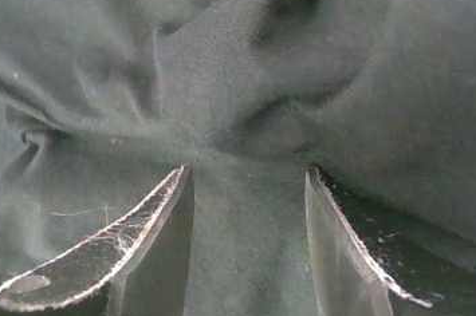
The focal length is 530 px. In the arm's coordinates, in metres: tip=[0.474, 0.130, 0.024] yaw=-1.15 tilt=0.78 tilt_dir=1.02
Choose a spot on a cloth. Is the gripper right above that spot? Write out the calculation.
Cloth: pixel (81, 4)
Going straight down, the gripper lands at: (261, 174)
Gap right in the picture ≈ -0.071 m
Gap up in the picture ≈ 0.048 m
Picture right, in the arm's axes = (cos(yaw), sin(yaw)) = (cos(-1.15), sin(-1.15)) = (0.408, -0.913)
Picture up, in the arm's axes = (-sin(yaw), cos(yaw)) = (0.913, 0.408)
Move = gap right * picture right + gap up * picture up = -0.071 * (0.408, -0.913) + 0.048 * (0.913, 0.408) = (0.015, 0.084) m
New position = tip + move = (0.474, 0.130) + (0.015, 0.084) = (0.489, 0.214) m
Distance to move = sqrt(0.015^2 + 0.084^2) = 0.085 m
Lined up (within 0.02 m)? 0.085 >= 0.02, so no
